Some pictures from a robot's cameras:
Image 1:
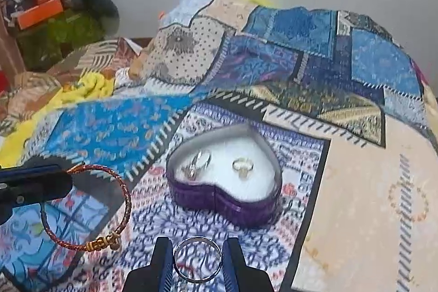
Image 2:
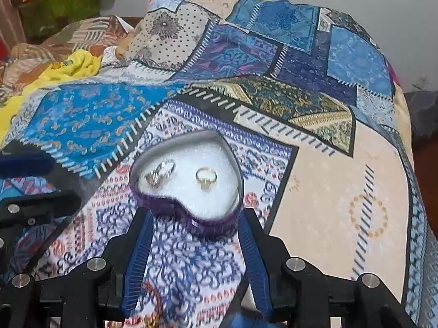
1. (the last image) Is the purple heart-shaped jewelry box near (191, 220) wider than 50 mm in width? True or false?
true
